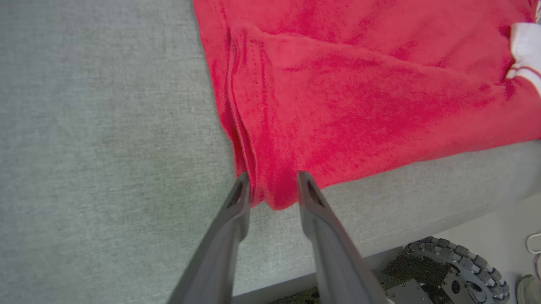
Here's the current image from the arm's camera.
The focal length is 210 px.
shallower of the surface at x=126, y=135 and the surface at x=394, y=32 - the surface at x=126, y=135
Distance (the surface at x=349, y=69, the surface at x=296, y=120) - 0.05 m
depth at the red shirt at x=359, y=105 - 0.13 m
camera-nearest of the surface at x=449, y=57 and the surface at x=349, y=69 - the surface at x=349, y=69
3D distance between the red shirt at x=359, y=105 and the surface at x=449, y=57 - 0.11 m
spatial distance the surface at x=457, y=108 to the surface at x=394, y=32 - 0.08 m
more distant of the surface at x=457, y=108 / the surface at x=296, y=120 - the surface at x=457, y=108
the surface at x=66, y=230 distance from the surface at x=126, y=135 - 0.05 m
